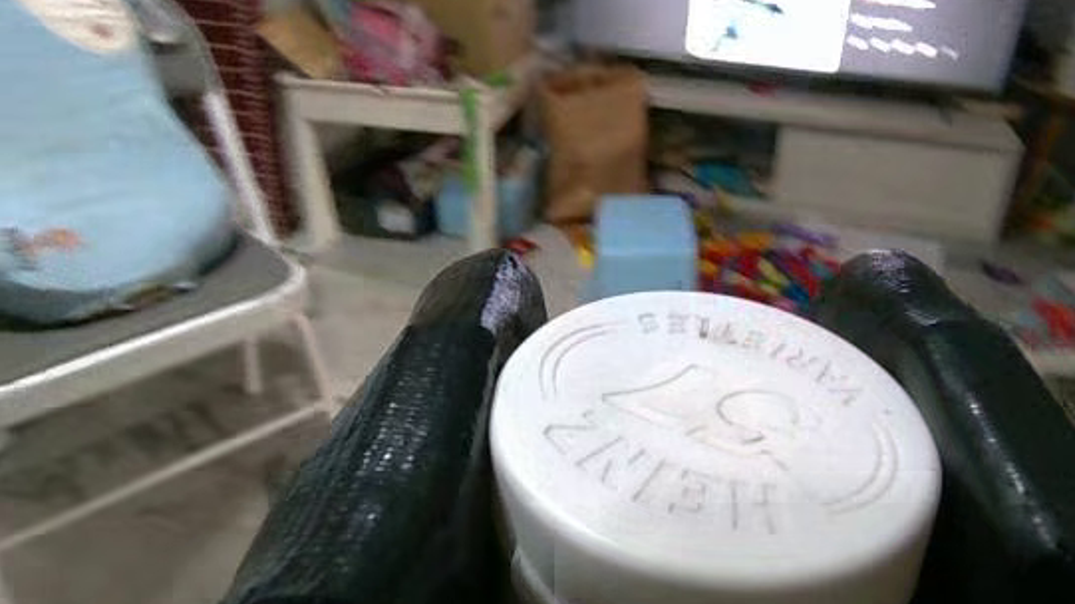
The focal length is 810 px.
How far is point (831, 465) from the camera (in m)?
0.063
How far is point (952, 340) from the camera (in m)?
0.071
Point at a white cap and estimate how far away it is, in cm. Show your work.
Location: (718, 475)
Endpoints: (492, 427), (922, 549)
Size in pixels = sqrt((922 - 492)^2 + (549 - 427)^2) = 447 px
True size ≈ 3.4 cm
Depth = focal length * true size / size in pixels = 810 * 3.4 / 447 = 6.2 cm
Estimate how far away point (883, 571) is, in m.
0.058
